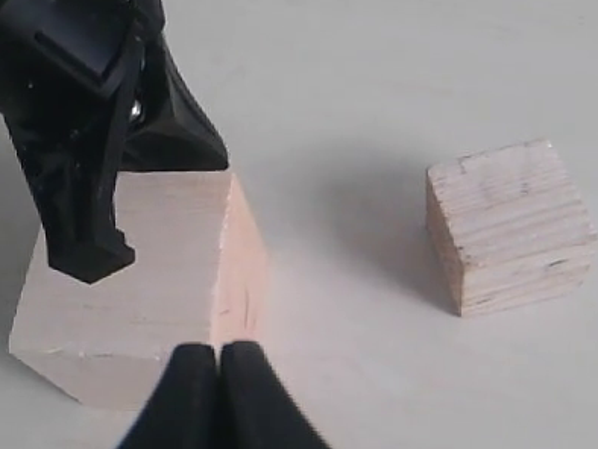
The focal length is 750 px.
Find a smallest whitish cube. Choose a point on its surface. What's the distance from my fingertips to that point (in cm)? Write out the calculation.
Where the fingertips would meet: pixel (217, 400), depth ≈ 12.0 cm
Smallest whitish cube: pixel (512, 234), depth ≈ 29.1 cm
Ahead = object depth − fingertip depth = 29.1 − 12.0 = 17.1 cm
Right of the fingertips ≈ 11.6 cm
Down from the fingertips ≈ -1.7 cm
Total distance = √(ahead² + right² + down²) = √(17.1² + 11.6² + (-1.7)²) = 20.7 cm
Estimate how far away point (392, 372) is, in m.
0.324
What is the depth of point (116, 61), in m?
0.245
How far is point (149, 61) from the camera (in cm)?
26.8
